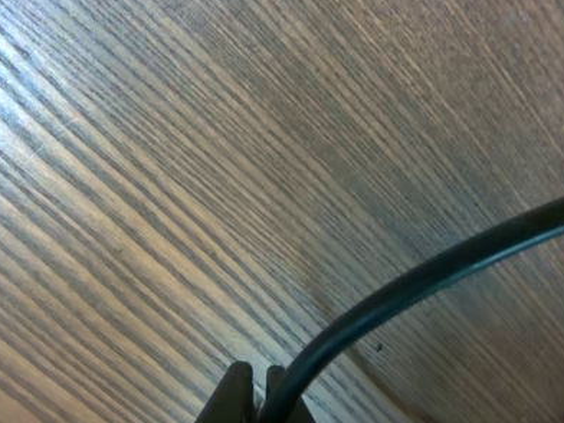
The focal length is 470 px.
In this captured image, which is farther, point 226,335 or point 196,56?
point 226,335

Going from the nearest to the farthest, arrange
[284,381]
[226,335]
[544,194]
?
[284,381] < [544,194] < [226,335]

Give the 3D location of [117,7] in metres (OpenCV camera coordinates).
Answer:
(-0.040, -0.049, 0.112)

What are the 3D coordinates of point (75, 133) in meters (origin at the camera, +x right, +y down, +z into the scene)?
(-0.056, -0.021, 0.125)

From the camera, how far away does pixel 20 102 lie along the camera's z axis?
0.398 feet

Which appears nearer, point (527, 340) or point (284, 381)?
point (284, 381)

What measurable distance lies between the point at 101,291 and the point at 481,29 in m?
0.13

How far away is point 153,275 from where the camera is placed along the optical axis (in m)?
0.14

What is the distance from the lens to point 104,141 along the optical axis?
0.13 m

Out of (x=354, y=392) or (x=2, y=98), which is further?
(x=354, y=392)

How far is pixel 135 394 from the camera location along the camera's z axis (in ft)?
0.55

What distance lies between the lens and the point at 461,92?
0.400 ft

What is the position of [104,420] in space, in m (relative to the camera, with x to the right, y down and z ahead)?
(-0.069, 0.081, 0.174)

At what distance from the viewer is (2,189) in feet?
0.43

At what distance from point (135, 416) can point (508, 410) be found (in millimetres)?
139

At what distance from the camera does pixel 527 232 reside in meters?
0.07

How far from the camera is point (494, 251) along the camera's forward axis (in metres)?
0.07

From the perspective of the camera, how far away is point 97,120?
0.12 metres

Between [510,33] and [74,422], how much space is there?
0.19 m

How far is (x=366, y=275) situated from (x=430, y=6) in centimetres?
7.7

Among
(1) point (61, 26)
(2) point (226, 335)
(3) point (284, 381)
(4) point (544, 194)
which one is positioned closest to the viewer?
(3) point (284, 381)

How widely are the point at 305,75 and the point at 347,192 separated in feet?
0.11

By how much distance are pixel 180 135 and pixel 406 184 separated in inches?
2.52
